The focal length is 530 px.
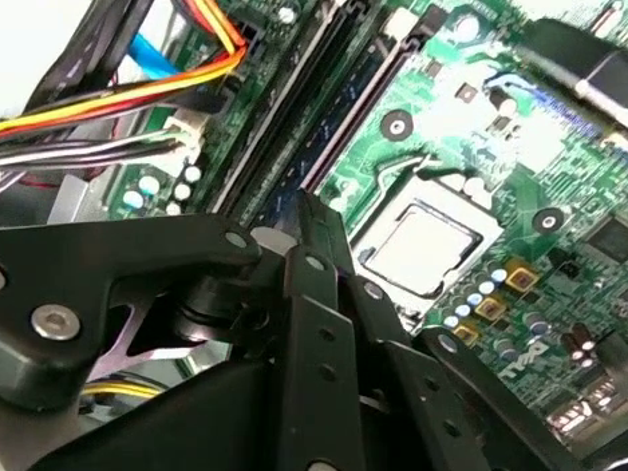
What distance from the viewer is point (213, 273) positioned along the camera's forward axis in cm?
10.8

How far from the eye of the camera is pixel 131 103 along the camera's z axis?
0.14 m

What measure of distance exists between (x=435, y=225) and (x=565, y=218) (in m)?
0.05

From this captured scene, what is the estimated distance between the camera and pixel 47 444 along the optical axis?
0.06 metres

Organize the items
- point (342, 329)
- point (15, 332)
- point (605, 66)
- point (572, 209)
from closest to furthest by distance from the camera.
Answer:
point (15, 332), point (342, 329), point (605, 66), point (572, 209)

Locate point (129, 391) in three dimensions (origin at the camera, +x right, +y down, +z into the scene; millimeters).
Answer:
(-84, 71, 231)

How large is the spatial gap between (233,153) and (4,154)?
0.08 m

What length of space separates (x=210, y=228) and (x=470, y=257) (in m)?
0.14

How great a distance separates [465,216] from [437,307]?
0.05 meters

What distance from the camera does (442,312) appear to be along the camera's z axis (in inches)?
9.43

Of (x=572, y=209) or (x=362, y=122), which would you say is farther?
(x=572, y=209)

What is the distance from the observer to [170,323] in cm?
10.8

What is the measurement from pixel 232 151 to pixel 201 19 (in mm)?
61

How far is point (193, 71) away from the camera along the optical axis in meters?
0.15

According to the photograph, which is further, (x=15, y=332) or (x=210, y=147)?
(x=210, y=147)

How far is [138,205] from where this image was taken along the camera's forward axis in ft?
0.68

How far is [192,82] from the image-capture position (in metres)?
0.15

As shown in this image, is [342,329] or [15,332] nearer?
[15,332]

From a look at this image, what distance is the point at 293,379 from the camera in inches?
3.01

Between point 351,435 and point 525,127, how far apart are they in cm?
16.3

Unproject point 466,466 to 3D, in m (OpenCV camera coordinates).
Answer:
(0.022, 0.034, 0.077)

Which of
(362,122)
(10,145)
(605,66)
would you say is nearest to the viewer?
(605,66)

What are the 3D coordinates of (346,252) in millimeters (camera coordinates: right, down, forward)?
(9, 5, 146)
